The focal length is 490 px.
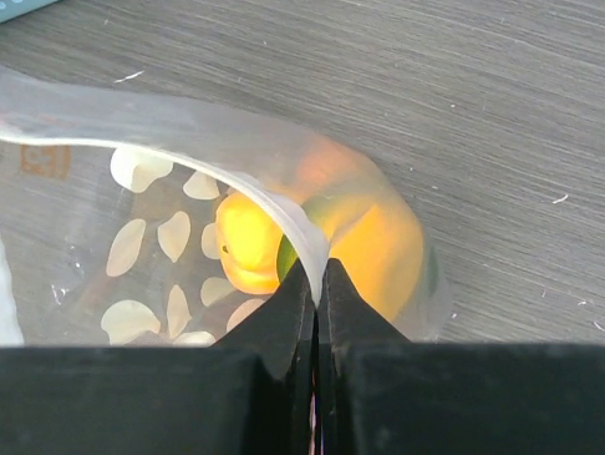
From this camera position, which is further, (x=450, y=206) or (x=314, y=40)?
(x=314, y=40)

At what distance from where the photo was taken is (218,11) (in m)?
0.39

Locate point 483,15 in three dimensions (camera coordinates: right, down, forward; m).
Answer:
(0.140, -0.164, 0.365)

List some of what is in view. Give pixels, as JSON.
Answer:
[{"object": "yellow fruit", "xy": [250, 241]}, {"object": "zipper", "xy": [130, 146]}]

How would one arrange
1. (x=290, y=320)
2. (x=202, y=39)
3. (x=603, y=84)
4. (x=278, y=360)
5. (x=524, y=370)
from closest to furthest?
(x=524, y=370) < (x=278, y=360) < (x=290, y=320) < (x=603, y=84) < (x=202, y=39)

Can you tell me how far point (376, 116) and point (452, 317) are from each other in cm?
15.5

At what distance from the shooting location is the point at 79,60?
1.319 ft

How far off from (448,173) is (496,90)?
7.4cm

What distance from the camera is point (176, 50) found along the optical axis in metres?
0.39

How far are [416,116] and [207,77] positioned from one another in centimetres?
16.6

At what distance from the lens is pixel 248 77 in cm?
38.1

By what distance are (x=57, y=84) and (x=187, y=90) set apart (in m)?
0.10

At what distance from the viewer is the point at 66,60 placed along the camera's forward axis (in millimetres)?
404

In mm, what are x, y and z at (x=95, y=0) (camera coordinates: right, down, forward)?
(-174, -191, 409)

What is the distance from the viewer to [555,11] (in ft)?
1.18

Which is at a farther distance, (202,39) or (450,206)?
(202,39)

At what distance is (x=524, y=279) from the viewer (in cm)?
33.2

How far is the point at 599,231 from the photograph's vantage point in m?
0.33
